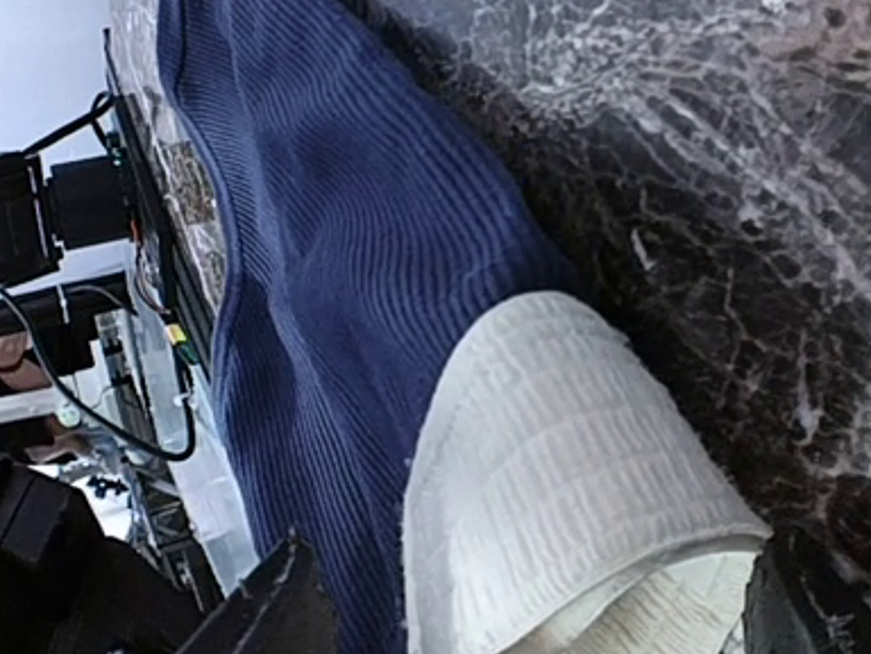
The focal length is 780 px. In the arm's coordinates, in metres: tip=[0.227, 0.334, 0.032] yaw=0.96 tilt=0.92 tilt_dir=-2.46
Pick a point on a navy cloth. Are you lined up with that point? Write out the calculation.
Navy cloth: at (379, 230)
Where the gripper would land, going straight down: (539, 614)
Error right in the image: about -0.066 m
Error up in the image: about 0.038 m
Image right, in the arm's axes = (cos(yaw), sin(yaw)) = (cos(0.96), sin(0.96)) = (0.574, 0.819)
Image up, in the arm's axes = (-sin(yaw), cos(yaw)) = (-0.819, 0.574)
Move = error right * image right + error up * image up = -0.066 * (0.574, 0.819) + 0.038 * (-0.819, 0.574) = (-0.069, -0.032) m
Goal = tip + move = (0.227, 0.334) + (-0.069, -0.032) = (0.158, 0.302) m
Distance to move = sqrt((-0.069)^2 + (-0.032)^2) = 0.076 m
Lined up (within 0.02 m)? 0.076 >= 0.02, so no
